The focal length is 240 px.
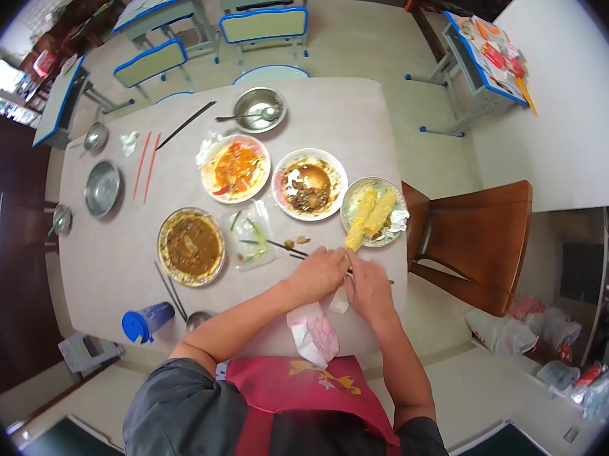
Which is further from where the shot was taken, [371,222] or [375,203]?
[375,203]

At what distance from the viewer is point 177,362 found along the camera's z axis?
259 millimetres

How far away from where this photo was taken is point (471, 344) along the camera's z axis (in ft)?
4.283

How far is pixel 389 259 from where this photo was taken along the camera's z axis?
2.003ft

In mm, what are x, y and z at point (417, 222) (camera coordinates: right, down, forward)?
(523, -25, 995)

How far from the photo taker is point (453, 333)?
4.527 ft

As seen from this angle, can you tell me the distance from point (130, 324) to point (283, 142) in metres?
0.636

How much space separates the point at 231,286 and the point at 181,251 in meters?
0.178

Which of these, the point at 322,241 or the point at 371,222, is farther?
the point at 322,241

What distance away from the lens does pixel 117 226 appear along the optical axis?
1.988ft

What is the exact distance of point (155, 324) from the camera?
0.484 m

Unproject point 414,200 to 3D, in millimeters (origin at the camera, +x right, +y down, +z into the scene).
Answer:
(525, -133, 1027)

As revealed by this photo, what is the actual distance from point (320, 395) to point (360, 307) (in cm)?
18.4

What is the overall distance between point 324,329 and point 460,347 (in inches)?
62.69

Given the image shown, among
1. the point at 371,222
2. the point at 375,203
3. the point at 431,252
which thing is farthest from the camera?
the point at 431,252

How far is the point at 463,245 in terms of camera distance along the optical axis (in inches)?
27.98

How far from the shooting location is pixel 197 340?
0.347 m

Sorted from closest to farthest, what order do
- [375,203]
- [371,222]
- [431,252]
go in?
[371,222] → [375,203] → [431,252]

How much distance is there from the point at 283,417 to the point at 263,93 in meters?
0.729

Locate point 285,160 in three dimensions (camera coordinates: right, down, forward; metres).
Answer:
(-0.049, -0.181, 0.603)

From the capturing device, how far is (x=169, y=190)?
2.070ft

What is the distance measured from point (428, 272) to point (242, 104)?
88.5cm
